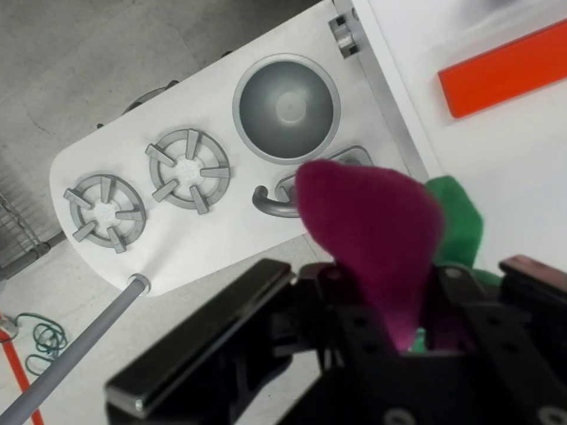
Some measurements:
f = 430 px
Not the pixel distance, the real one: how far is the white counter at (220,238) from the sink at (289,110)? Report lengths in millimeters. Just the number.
243
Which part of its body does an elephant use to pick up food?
Its trunk
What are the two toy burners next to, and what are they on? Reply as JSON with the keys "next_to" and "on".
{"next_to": "round grey basin", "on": "white surface"}
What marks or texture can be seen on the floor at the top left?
Thin lines and faint scuffs
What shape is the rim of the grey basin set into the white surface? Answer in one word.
Circular
